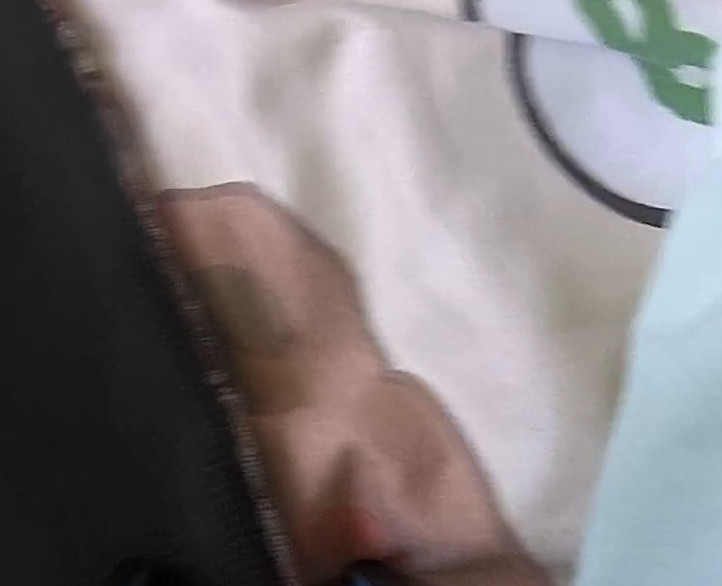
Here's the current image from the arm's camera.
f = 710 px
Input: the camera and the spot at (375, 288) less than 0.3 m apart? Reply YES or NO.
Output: YES.
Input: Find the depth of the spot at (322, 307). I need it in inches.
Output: 6.2 in.
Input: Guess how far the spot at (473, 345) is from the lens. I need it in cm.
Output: 14.0 cm.
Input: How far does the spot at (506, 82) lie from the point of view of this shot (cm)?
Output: 14.6 cm.
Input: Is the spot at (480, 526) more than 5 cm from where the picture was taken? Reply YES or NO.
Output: YES.
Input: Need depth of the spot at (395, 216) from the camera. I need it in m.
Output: 0.148 m.
